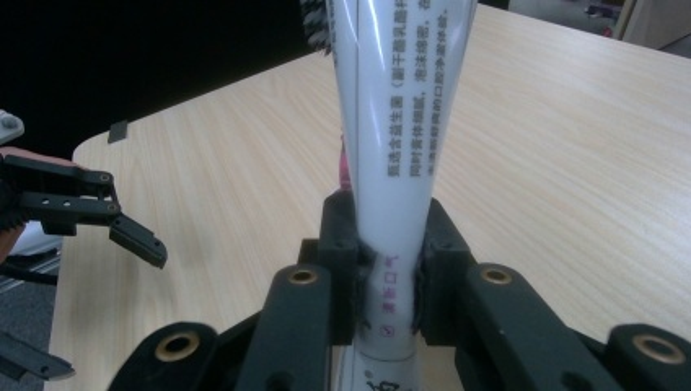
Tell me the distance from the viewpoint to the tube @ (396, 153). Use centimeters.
about 6.9 centimeters
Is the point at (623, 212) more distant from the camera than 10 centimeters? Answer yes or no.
yes
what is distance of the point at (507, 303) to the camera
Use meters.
about 0.061 meters
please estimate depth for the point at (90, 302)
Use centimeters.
about 25.4 centimeters
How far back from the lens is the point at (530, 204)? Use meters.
about 0.251 meters
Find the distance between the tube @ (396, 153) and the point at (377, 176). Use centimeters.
about 0.6 centimeters
